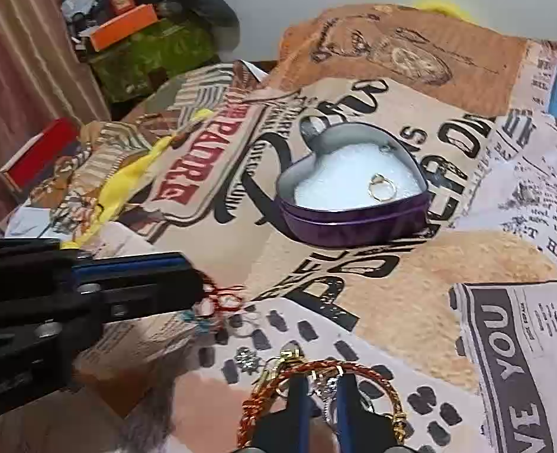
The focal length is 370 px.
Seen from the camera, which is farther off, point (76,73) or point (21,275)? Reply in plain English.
Point (76,73) is the more distant one.
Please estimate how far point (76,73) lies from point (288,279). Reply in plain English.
Estimated: 1.831 m.
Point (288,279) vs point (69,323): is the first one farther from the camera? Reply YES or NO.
YES
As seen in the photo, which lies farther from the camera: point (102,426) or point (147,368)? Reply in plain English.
It's point (147,368).
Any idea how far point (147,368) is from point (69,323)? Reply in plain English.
I get 0.069 m.
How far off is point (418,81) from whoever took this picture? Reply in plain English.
Around 0.451 m.
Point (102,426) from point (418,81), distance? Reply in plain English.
It's about 0.507 m.
